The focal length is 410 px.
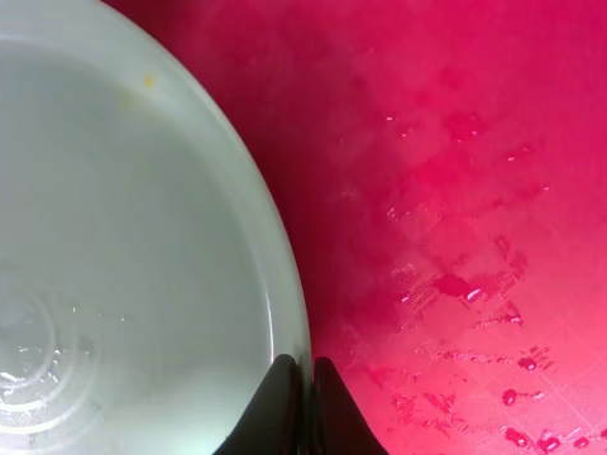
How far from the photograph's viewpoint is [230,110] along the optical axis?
4.15 inches

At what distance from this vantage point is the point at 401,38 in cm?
9.8

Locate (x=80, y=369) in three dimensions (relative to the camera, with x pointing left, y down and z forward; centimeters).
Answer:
(6.4, 4.1, 11.7)

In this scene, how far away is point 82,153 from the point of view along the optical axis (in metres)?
0.110

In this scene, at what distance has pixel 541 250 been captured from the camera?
0.098m

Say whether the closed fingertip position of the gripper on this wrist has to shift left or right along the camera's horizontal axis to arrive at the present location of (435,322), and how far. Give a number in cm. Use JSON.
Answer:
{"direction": "right", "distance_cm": 3.4}

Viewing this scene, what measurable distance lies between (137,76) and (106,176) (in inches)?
1.10

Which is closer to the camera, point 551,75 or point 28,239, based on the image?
point 551,75

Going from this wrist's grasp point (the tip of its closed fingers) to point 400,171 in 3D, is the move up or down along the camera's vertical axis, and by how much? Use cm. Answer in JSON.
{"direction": "up", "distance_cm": 4.8}

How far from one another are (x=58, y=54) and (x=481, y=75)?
106mm

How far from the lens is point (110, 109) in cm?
10.5

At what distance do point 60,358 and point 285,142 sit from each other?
0.294 feet

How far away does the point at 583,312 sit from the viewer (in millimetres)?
98

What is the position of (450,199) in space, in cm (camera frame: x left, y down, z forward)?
(-3.6, -0.7, 10.0)

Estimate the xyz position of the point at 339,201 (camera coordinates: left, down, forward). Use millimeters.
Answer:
(-9, -7, 104)

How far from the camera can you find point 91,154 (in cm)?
11.0

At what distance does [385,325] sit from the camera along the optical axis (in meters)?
0.105

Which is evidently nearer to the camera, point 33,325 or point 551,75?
point 551,75

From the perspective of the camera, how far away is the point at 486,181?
9.8cm

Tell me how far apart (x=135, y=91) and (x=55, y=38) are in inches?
1.02

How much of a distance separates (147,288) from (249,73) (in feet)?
0.211

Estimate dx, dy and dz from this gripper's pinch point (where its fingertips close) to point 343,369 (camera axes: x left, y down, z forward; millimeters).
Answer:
(-11, 3, 13)

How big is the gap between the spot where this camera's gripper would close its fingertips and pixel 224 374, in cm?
2.7

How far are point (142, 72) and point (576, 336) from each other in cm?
12.4
